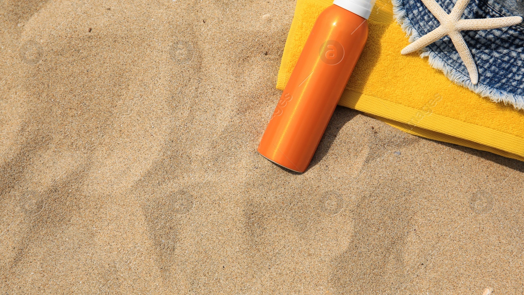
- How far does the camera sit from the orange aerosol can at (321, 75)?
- 35.9cm
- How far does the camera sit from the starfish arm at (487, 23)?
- 33.6cm
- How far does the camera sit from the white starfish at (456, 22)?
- 34.4cm
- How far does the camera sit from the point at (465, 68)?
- 37.0cm
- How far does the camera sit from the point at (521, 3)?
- 32.9cm
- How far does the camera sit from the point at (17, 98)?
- 40.0cm
